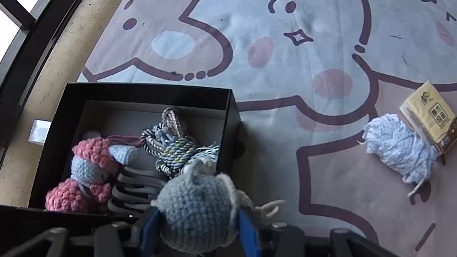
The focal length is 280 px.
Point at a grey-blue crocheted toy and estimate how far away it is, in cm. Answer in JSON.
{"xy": [198, 204], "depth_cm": 12.2}
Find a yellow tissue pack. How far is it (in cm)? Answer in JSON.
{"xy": [425, 109], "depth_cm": 23.4}
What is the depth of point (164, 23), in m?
0.379
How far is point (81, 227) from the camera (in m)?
0.134
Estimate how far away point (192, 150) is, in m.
0.271
